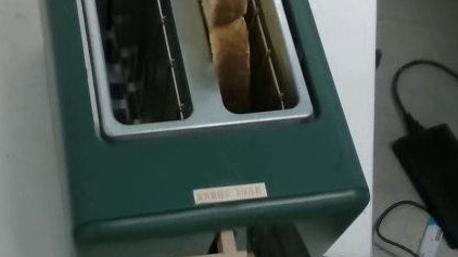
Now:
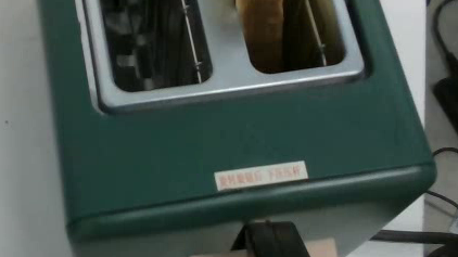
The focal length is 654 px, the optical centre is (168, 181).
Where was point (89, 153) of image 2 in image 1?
[93, 172]
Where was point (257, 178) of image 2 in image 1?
[227, 195]
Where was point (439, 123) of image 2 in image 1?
[397, 177]
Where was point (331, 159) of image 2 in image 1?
[286, 182]
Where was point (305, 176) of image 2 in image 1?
[265, 194]
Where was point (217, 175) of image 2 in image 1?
[195, 192]
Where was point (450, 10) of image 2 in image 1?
[408, 75]
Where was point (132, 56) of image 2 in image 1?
[124, 100]
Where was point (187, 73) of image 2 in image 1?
[170, 114]
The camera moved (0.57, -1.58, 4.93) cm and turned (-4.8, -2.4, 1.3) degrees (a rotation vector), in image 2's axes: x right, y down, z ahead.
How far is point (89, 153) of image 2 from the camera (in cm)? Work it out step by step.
Same point in image 1: (93, 172)
Lens distortion: small
With the camera's turn undone = (93, 172) rotated by (4.8, 2.4, -1.3) degrees = (120, 119)
Disparity in y = 119 - 153 = -34 px
Pixels from centre = 119 - 181 = -62 px
Depth = (focal length * move down - pixels from centre * move ahead) / disparity = (654 * (-1.58) - (-62) * 4.93) / (-34) = (-1033.32 - (-305.66)) / (-34) = -727.66 / (-34) = 21.4 cm
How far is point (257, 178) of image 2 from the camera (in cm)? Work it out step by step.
Same point in image 1: (227, 195)
Lens distortion: small
With the camera's turn undone = (227, 195) rotated by (4.8, 2.4, -1.3) degrees = (255, 138)
Disparity in y = 138 - 178 = -40 px
Pixels from centre = 138 - 181 = -43 px
Depth = (focal length * move down - pixels from centre * move ahead) / disparity = (654 * (-1.58) - (-43) * 4.93) / (-40) = (-1033.32 - (-211.99)) / (-40) = -821.33 / (-40) = 20.5 cm
